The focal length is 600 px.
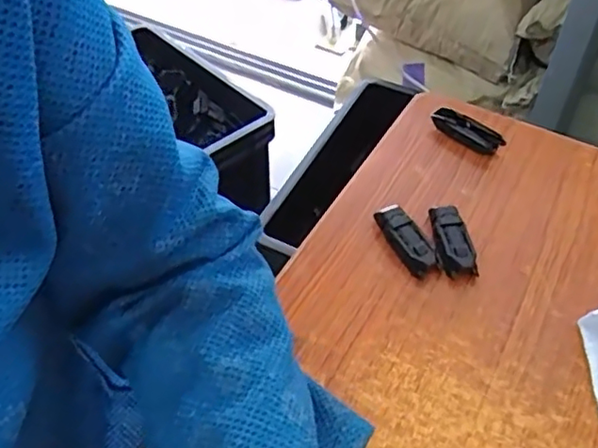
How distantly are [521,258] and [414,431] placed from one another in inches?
6.20

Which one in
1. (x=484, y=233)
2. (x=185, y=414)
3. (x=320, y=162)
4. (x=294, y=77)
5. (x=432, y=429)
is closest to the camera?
(x=185, y=414)

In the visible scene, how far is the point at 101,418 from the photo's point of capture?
1.340 ft

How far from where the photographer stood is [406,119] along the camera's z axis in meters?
0.534

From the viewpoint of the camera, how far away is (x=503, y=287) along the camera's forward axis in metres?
0.411

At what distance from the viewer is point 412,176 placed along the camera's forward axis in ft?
1.616

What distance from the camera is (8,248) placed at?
0.250m

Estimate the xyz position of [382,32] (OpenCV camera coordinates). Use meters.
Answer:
(0.191, -0.437, 1.350)

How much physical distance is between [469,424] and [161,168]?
0.747 feet

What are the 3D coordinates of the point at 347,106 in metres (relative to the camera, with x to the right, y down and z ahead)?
(0.084, -0.205, 1.039)

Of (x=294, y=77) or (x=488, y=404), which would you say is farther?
(x=294, y=77)

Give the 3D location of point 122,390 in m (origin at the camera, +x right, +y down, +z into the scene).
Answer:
(-0.126, 0.119, 0.436)

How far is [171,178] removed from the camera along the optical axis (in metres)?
0.296

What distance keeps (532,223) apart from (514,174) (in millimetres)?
60

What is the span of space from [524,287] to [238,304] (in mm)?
213

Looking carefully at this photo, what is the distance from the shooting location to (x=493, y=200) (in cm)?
47.5

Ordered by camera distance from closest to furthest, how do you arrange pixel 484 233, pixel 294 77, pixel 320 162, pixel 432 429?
pixel 432 429 < pixel 484 233 < pixel 320 162 < pixel 294 77

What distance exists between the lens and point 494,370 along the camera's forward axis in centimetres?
36.7

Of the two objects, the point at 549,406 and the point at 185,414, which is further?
the point at 549,406

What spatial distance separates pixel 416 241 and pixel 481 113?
174 mm

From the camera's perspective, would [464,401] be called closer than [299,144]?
Yes

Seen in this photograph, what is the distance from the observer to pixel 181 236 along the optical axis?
1.017 ft

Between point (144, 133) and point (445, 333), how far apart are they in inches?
8.99
